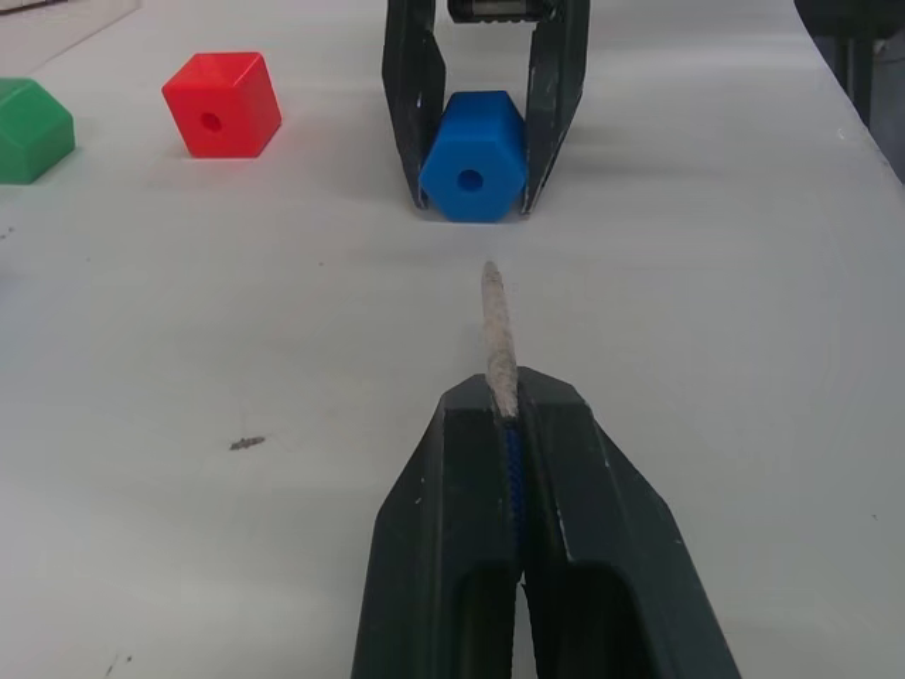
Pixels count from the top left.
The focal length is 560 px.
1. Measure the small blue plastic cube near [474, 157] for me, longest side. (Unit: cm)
4.0 centimetres.
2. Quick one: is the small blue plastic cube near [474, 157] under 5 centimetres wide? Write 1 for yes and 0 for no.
1
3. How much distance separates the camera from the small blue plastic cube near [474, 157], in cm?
15.6 centimetres.
